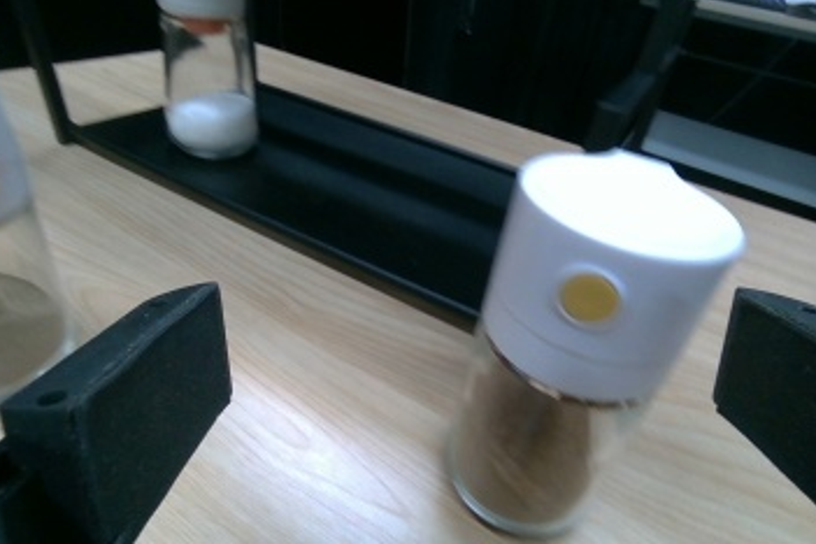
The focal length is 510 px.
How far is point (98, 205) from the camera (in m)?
0.331
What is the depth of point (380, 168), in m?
0.409
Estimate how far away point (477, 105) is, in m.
2.002
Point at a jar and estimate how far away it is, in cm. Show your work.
Location: (210, 117)
Opposite edges: (166, 74), (252, 67)
Apparent size = √((252 − 166)² + (74 − 67)²) = 86 px
Physical size ≈ 5.8 cm
Depth = focal length × physical size ÷ apparent size = 510 × 5.8 ÷ 86 = 34.4 cm
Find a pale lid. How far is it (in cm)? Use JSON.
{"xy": [621, 245], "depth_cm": 11.4}
